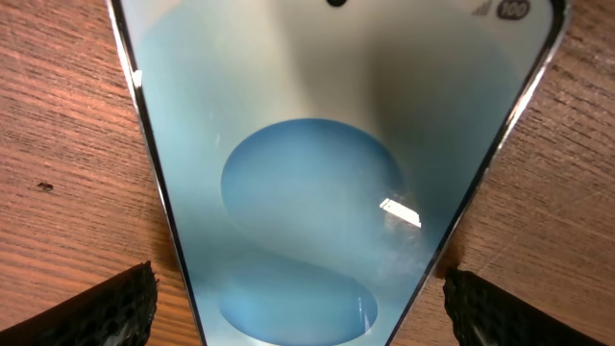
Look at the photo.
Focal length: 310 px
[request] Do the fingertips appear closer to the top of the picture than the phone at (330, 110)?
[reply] No.
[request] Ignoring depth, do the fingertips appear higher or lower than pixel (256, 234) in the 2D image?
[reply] The fingertips are lower in the 2D image.
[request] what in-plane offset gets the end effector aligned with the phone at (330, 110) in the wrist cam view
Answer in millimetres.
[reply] Slide 6 mm to the right and 56 mm up.
